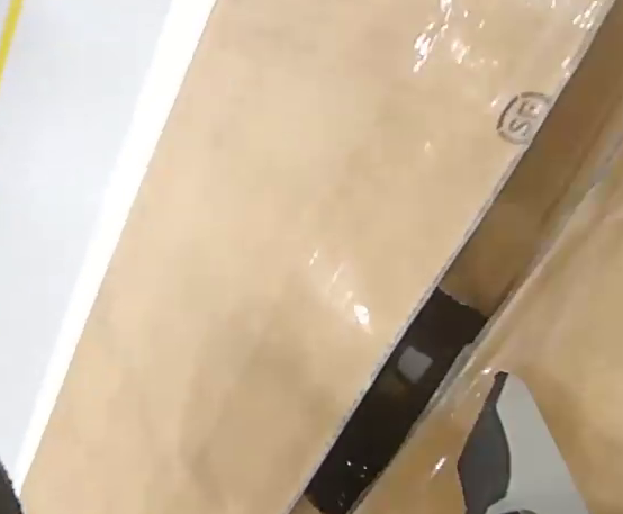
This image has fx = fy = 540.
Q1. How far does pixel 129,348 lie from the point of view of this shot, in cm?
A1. ~18.1 cm

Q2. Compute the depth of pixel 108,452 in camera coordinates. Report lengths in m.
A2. ~0.179 m

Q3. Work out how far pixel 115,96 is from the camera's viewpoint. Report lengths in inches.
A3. ~57.9 in

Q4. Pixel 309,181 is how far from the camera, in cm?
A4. ~14.3 cm

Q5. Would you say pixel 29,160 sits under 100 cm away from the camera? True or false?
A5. false

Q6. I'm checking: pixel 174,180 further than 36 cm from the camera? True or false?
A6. false

